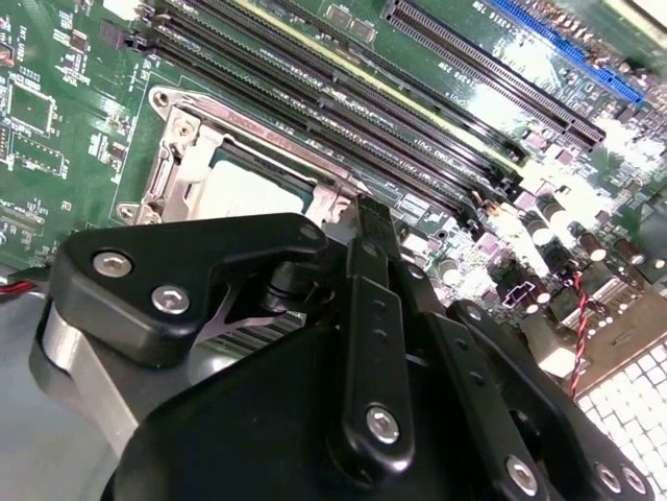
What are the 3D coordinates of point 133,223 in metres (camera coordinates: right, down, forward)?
(-0.090, -0.011, 0.186)

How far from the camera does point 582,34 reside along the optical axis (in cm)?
10.3

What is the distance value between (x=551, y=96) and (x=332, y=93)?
0.252 feet

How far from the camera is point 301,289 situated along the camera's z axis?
0.361ft

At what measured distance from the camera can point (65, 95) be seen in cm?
15.6

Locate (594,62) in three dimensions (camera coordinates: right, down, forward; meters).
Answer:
(0.077, -0.055, 0.120)

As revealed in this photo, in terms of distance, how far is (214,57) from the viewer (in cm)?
14.4

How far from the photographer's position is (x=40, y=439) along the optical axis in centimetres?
16.1

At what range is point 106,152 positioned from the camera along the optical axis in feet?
0.55

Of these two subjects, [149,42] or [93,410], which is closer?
[93,410]

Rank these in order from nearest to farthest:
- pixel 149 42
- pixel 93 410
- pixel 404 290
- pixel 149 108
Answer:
pixel 93 410
pixel 404 290
pixel 149 42
pixel 149 108

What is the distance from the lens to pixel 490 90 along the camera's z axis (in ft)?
0.48

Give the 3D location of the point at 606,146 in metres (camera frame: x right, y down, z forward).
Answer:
(0.105, -0.039, 0.157)

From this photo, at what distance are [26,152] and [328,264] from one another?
146mm

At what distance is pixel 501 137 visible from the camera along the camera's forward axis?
0.15 metres

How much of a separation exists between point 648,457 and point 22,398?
24.5cm

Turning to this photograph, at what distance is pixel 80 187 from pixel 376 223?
13.1 centimetres

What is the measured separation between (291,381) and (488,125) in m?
0.12

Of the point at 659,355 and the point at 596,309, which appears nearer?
the point at 659,355

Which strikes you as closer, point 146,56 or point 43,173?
point 146,56

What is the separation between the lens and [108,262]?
0.242 ft

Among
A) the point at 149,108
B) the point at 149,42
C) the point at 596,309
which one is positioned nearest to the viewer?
the point at 149,42
